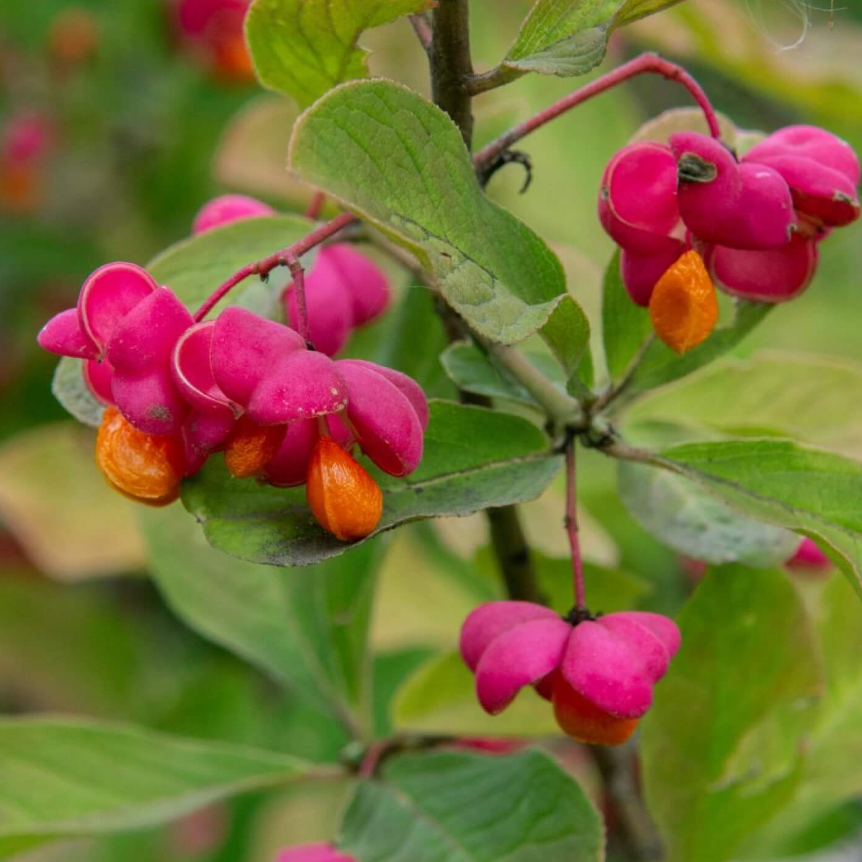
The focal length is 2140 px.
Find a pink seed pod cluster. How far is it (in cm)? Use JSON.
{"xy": [236, 398], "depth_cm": 14.1}
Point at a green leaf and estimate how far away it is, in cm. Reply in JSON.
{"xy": [436, 487], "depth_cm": 15.4}
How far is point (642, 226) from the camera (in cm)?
15.2
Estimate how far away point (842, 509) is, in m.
0.154
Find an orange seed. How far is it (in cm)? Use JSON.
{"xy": [342, 492], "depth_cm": 14.3}
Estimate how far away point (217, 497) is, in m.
0.151
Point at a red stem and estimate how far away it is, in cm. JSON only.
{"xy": [598, 89], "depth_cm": 14.8}
